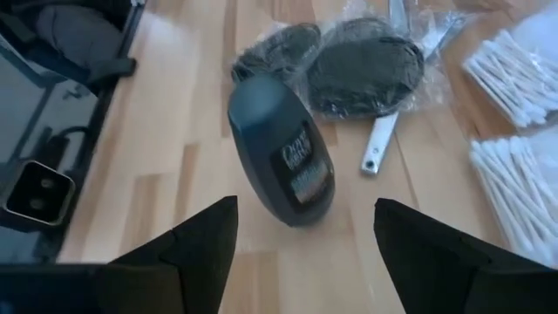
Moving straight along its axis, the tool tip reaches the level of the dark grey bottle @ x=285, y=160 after 2.2 cm.
